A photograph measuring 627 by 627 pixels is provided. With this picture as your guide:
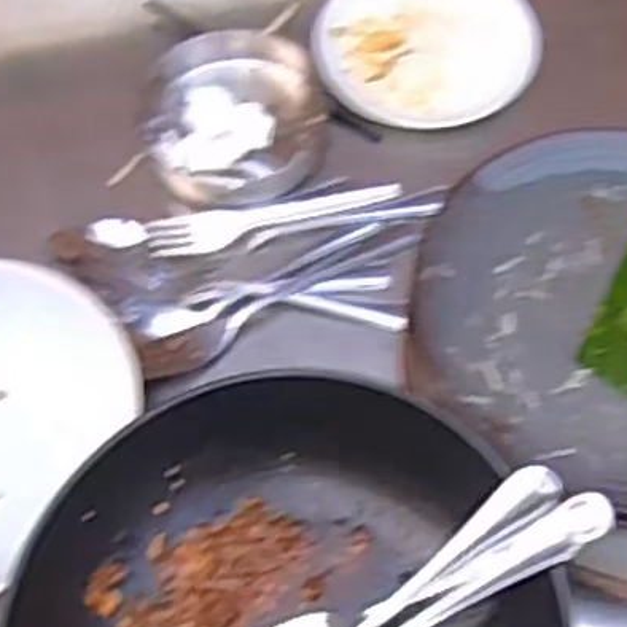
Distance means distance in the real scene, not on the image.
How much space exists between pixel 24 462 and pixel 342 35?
1.113ft

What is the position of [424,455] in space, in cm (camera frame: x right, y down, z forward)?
(5.4, 6.9, 51.4)

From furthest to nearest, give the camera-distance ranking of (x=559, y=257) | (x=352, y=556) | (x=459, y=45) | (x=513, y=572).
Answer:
(x=459, y=45) > (x=559, y=257) > (x=352, y=556) > (x=513, y=572)

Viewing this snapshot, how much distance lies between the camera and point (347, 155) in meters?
0.674

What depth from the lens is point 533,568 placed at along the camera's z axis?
0.466 metres

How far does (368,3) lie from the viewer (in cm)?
71.2

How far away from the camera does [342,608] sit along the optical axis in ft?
1.654

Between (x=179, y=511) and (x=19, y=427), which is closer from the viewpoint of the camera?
(x=179, y=511)

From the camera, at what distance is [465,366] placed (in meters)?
0.549

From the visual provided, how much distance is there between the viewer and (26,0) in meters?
0.776

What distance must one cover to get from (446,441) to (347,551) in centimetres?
7.2

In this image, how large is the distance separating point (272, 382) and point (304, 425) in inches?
1.04

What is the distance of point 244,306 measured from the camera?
0.620 metres

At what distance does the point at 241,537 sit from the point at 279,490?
1.12 inches

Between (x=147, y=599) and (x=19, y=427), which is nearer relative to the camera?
(x=147, y=599)

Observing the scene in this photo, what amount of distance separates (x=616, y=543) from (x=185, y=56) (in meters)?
0.384

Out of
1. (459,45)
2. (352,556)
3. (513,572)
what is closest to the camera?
(513,572)

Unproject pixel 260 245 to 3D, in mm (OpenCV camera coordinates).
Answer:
(-32, -41, 646)

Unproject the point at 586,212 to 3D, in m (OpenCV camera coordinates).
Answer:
(0.153, -0.057, 0.583)

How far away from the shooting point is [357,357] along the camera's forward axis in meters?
0.604

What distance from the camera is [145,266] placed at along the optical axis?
628 millimetres

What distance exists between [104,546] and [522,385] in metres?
0.221

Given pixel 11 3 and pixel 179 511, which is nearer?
pixel 179 511
